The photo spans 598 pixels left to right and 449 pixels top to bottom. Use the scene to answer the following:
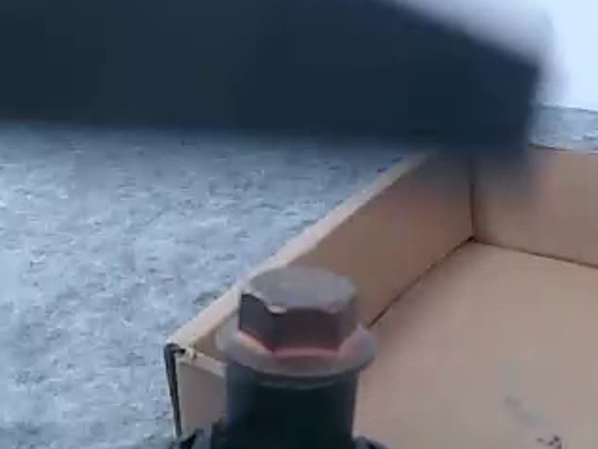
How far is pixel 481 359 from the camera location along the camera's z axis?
0.236 meters

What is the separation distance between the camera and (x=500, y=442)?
0.205 metres

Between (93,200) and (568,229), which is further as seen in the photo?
(93,200)

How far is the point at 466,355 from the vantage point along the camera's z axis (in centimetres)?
23.8

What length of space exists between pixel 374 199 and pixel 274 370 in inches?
5.64

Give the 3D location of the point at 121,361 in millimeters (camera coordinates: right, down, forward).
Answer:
(-52, 40, 252)

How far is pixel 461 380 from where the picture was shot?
8.98 inches

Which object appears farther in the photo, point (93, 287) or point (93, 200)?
point (93, 200)

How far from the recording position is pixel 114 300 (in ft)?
0.935

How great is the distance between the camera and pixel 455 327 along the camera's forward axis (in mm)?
251

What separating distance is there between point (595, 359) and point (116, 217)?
0.640 feet

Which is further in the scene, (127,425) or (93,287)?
(93,287)

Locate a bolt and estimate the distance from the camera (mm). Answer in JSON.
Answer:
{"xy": [293, 317], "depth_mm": 101}

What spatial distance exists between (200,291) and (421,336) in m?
0.080

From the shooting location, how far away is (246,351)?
106 millimetres

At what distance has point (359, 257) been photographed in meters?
0.239

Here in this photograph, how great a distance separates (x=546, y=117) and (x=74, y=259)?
0.237 meters

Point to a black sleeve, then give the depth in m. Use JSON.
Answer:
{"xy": [285, 446], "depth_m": 0.106}

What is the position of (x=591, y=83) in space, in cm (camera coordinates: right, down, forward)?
(14.5, -7.0, 42.1)
